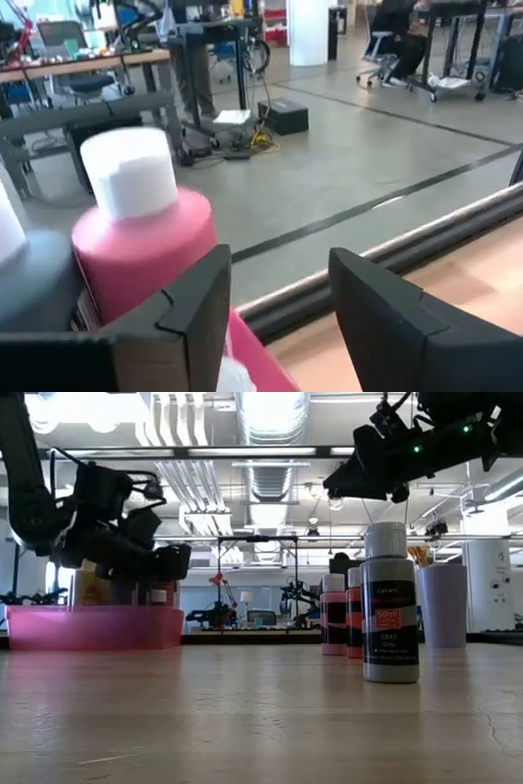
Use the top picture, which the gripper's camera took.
Q: What left/right and up/down correction puts the pink bottle near <146, 245> dead ahead of the jaws? Use a full sentence.
A: For the TCP to aim directly at the pink bottle near <146, 245>, the required in-plane correction is 4.2cm left and 0.4cm up.
